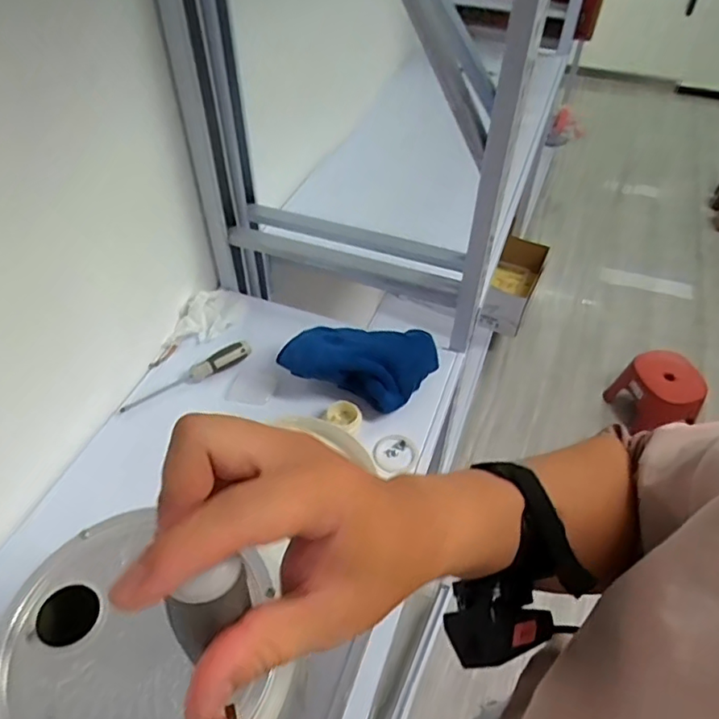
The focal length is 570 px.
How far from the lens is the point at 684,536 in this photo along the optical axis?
0.270m

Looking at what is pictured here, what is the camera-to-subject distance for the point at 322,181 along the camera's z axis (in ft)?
2.997

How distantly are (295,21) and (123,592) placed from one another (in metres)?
0.731

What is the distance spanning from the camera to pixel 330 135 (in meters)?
0.826

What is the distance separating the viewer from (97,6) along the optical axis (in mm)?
604

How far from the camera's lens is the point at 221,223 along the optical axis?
846 mm

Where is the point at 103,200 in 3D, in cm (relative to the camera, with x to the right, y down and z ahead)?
(-32.4, -20.2, 72.3)

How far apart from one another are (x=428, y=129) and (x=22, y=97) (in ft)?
1.520

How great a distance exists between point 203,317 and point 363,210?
310mm

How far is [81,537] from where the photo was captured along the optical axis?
0.426 m

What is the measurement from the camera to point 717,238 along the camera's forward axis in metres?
2.479

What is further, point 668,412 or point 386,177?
point 668,412

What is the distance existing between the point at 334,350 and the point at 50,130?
0.420 meters

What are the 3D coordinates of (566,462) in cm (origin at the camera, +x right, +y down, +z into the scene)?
(14.3, 7.1, 39.5)

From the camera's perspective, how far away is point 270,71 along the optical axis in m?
0.798

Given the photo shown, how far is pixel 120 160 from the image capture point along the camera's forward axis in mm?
711

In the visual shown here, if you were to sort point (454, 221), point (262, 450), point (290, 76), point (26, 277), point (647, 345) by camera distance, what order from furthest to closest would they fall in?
point (647, 345) → point (454, 221) → point (290, 76) → point (26, 277) → point (262, 450)

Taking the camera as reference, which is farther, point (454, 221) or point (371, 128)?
point (454, 221)

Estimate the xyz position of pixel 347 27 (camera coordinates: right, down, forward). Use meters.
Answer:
(-0.013, -0.382, 0.656)

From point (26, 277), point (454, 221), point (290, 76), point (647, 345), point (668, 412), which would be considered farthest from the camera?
point (647, 345)

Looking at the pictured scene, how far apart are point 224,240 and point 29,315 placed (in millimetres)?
286

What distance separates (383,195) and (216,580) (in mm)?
763

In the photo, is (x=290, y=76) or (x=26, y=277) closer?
(x=26, y=277)
